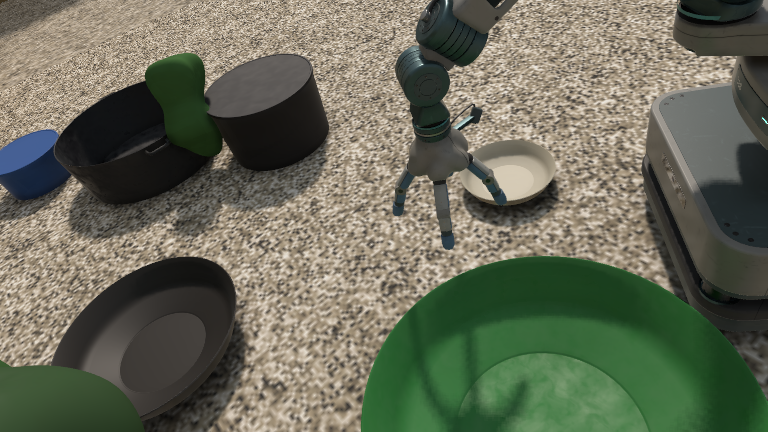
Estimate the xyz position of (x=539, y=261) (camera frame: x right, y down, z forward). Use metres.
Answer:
(0.302, 0.088, 1.009)

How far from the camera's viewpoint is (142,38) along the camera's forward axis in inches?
112.38

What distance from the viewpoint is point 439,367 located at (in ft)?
3.276

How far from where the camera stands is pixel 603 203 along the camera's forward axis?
1.239 metres

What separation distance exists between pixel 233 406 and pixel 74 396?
1.342ft

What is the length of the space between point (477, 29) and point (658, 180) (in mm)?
590

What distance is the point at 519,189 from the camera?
132.9cm

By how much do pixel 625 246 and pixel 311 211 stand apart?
2.660 feet

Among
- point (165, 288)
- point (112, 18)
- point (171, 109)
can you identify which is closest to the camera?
point (165, 288)

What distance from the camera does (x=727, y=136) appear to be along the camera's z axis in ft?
3.122

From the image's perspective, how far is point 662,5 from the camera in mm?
1815

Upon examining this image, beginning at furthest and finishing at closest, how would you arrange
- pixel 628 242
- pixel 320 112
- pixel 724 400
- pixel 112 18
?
pixel 112 18
pixel 320 112
pixel 628 242
pixel 724 400

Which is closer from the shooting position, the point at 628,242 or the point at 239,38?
the point at 628,242

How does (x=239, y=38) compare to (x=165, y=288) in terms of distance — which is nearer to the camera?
(x=165, y=288)

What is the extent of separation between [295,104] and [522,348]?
96.1cm

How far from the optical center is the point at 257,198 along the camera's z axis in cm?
157.5

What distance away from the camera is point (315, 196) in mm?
1516

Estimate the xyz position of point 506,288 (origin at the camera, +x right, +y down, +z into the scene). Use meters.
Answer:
(0.244, 0.145, 1.036)

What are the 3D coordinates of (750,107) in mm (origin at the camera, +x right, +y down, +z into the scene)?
(565, -167, 801)

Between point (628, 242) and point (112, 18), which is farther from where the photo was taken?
point (112, 18)

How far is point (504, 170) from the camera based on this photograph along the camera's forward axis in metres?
1.393

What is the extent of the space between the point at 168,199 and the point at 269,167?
0.351 m

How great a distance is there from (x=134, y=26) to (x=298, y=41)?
4.353 feet
